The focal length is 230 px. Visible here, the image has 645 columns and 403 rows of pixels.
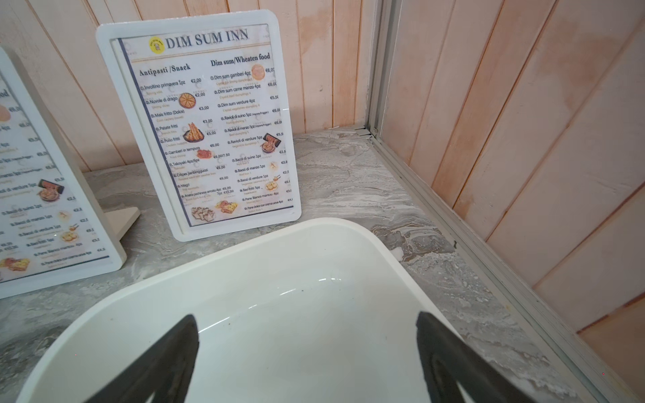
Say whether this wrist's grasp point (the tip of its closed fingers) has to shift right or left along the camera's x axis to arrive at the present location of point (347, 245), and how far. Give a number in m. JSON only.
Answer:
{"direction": "right", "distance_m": 0.034}

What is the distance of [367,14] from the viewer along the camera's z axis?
0.412 meters

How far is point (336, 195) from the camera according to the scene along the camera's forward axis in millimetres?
348

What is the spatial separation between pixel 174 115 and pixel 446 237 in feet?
1.157

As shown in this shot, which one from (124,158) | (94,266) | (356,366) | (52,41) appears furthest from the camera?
(124,158)

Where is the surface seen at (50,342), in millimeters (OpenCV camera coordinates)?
(-259, 135, 225)

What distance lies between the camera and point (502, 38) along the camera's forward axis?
24.7 cm

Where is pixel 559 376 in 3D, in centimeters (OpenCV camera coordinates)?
(19.3, 12.8, 17.4)

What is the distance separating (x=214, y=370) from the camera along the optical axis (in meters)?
0.192

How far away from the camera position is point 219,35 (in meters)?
0.219

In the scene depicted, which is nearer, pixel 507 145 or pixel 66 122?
pixel 507 145

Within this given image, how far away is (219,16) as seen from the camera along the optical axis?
0.214 m

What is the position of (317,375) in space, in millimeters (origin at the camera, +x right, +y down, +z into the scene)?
(7, 135, 184)

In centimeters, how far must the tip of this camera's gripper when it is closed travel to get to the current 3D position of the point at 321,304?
13.3

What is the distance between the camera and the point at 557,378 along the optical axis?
17.3 centimetres

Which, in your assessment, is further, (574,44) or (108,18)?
(108,18)

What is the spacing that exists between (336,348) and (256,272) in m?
0.094

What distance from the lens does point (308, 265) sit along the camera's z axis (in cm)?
22.0

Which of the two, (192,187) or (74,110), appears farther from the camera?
(74,110)

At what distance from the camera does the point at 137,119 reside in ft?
0.774

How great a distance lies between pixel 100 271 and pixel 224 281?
18.7cm

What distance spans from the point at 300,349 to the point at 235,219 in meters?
0.163

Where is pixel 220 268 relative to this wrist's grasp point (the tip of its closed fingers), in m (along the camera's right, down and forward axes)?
(-0.077, 0.005, 0.098)

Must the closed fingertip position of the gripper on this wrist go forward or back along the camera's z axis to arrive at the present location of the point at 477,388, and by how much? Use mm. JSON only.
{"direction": "back", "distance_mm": 32}

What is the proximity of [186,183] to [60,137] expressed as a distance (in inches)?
4.59

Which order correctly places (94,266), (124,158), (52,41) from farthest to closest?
(124,158), (52,41), (94,266)

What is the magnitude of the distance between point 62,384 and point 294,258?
0.169 meters
